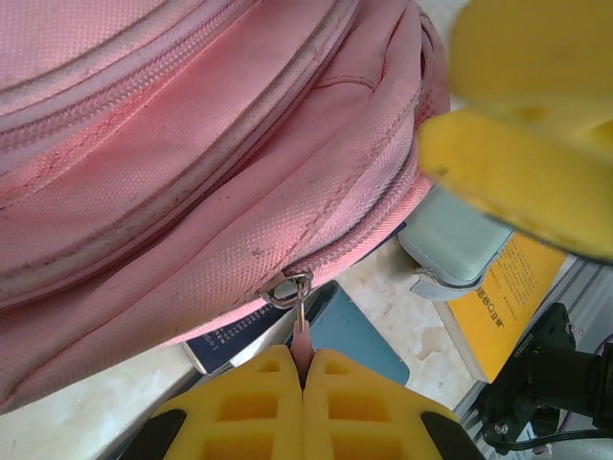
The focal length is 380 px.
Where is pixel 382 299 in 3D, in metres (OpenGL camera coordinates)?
(0.068, -0.055, -0.313)

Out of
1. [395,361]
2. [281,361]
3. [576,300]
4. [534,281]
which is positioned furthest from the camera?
[576,300]

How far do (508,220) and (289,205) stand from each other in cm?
7.3

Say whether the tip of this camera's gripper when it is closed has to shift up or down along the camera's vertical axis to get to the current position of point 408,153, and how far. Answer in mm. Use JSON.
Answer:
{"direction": "up", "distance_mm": 58}

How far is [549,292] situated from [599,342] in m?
0.157

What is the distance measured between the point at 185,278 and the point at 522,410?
1.444ft

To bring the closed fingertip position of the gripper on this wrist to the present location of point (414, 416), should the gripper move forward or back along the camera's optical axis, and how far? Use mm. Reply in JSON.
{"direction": "back", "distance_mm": 32}

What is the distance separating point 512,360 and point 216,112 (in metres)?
0.426

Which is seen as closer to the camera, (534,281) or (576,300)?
(534,281)

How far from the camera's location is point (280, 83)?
0.117m

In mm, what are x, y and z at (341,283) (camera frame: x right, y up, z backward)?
(32, -38, -291)

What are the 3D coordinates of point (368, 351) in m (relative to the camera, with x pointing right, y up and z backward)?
(0.051, -0.088, -0.279)

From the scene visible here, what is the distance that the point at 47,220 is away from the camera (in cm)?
10.3

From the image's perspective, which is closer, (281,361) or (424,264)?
(281,361)

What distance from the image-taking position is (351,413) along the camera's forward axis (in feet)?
0.237

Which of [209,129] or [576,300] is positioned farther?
[576,300]

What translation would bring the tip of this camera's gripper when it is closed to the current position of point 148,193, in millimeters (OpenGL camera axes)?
(-43, 45, -12)

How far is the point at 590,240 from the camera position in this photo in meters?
0.102

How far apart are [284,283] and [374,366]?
0.213 metres

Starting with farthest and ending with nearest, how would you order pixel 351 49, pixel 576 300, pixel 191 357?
pixel 576 300 → pixel 191 357 → pixel 351 49

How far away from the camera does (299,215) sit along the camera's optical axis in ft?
0.288

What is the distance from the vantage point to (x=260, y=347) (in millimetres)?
250

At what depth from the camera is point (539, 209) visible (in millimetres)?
105

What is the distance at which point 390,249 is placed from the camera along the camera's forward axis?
1.048ft

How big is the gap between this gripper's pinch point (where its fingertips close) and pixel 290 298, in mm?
18

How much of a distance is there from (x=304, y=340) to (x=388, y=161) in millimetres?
53

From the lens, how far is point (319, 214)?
0.090 meters
